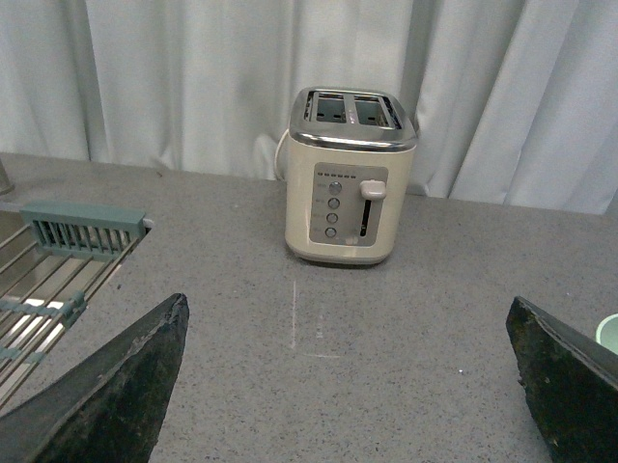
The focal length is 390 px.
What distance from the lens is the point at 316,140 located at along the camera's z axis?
421 millimetres

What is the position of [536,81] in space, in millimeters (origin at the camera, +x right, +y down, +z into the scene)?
(343, -235, 575)

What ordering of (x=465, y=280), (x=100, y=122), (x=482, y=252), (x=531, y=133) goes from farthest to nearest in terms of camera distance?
(x=100, y=122), (x=531, y=133), (x=482, y=252), (x=465, y=280)

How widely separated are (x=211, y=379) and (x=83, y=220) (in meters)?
0.379

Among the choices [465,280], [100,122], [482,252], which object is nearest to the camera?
[465,280]

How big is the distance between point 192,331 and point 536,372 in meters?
0.381

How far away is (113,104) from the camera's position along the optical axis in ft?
2.247

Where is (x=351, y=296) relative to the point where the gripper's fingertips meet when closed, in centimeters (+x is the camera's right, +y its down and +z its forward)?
(4.3, 5.5, 37.5)

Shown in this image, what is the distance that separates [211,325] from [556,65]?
621 mm

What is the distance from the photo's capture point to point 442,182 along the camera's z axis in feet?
2.308

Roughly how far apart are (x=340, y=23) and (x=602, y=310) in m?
0.534

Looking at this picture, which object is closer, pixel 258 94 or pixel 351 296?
pixel 351 296

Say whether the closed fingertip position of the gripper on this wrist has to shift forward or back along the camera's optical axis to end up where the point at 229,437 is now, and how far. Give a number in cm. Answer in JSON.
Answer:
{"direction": "forward", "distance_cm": 21.8}

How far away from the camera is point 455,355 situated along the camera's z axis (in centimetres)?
40.8

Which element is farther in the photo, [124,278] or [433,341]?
[124,278]

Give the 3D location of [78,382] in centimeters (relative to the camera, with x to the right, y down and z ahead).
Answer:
(-4.0, 2.5, 6.7)

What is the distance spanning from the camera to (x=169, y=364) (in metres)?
0.087

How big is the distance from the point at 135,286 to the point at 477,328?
1.350ft

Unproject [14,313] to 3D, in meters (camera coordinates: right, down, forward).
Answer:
(-0.371, 0.097, 0.483)

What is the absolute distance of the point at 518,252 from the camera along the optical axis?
586 mm

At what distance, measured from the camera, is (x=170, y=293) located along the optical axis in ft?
1.525

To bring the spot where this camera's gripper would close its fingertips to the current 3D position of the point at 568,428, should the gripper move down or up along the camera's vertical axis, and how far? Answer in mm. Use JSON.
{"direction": "down", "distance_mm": 21}

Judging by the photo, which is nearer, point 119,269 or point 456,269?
point 119,269

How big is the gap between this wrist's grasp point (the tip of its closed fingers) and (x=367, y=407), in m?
0.288

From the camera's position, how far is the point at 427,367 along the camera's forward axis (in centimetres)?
39.1

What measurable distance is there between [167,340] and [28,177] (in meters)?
0.794

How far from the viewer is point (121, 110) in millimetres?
692
